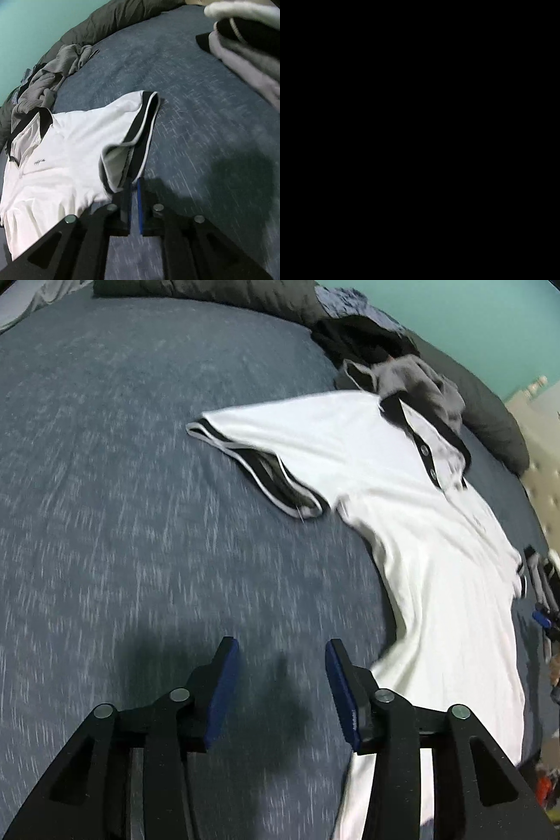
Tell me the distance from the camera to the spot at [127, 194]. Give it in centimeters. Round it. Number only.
9

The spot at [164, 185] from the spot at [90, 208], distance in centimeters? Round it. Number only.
10

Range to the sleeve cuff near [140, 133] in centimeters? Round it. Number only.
16

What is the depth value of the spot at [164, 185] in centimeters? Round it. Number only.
13

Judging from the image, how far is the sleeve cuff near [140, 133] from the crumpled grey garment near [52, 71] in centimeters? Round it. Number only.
52

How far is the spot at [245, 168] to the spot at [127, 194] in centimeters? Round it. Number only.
12

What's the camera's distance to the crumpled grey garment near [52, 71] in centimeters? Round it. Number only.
41

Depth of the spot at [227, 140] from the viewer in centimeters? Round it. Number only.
12

